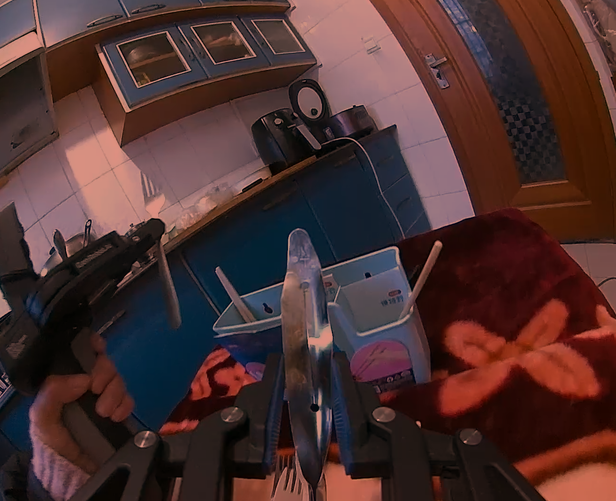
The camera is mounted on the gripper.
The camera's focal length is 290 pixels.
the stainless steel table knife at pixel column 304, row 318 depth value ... 12 cm
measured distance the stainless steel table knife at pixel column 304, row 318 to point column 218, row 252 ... 71 cm
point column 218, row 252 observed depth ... 79 cm
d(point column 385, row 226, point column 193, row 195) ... 89 cm
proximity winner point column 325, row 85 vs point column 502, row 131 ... point column 502, row 131
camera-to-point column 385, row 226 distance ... 129 cm
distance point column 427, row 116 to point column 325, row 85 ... 62 cm
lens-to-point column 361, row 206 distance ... 120 cm
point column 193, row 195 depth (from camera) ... 125 cm
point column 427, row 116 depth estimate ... 126 cm
